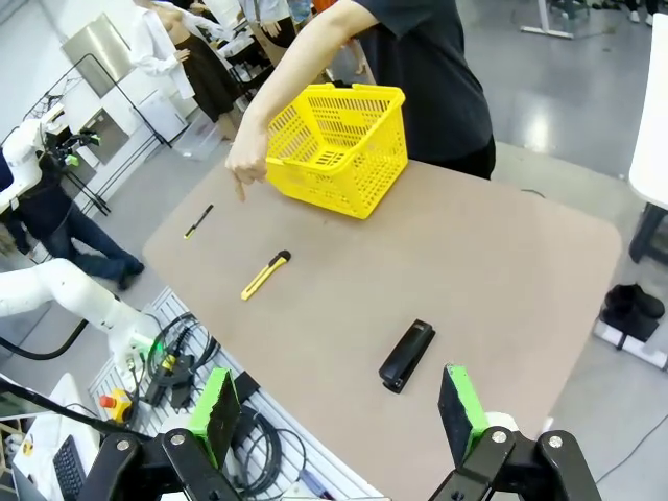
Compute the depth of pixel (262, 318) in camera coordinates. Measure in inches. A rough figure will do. about 30in
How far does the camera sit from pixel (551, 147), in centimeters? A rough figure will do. about 189cm
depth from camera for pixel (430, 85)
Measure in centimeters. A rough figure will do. about 83cm
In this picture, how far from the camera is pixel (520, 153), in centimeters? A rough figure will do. about 196cm
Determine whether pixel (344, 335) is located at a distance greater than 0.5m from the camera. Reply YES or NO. YES
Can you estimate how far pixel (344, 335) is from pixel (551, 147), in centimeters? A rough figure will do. about 193cm
